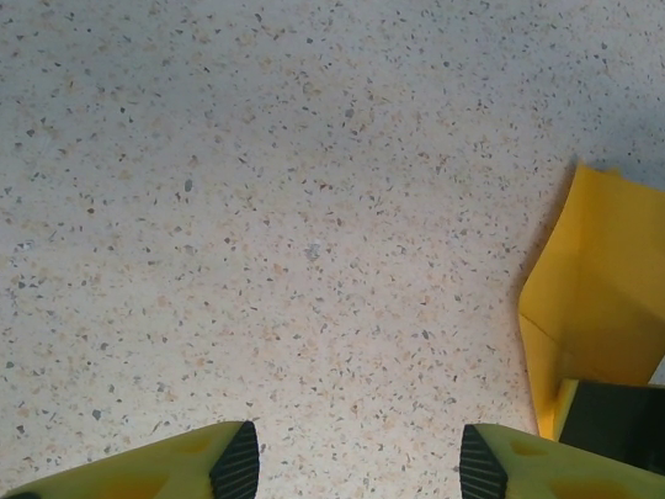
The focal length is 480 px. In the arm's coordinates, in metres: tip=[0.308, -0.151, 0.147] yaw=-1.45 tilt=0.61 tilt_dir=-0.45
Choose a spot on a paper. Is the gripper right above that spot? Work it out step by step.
Paper: pixel (623, 283)
Where the gripper would land: (256, 352)
Gap right in the picture ≈ 0.201 m
Gap up in the picture ≈ 0.032 m
Picture right, in the arm's axes = (cos(yaw), sin(yaw)) = (cos(-1.45), sin(-1.45)) = (0.121, -0.993)
Picture up, in the arm's axes = (-sin(yaw), cos(yaw)) = (0.993, 0.121)
Move = gap right × picture right + gap up × picture up = 0.201 × (0.121, -0.993) + 0.032 × (0.993, 0.121) = (0.056, -0.196) m
New position = tip + move = (0.308, -0.151) + (0.056, -0.196) = (0.364, -0.347) m
Distance to move = √(0.056² + (-0.196)²) = 0.204 m
Lined up (within 0.02 m)? 0.204 ≥ 0.02, so no
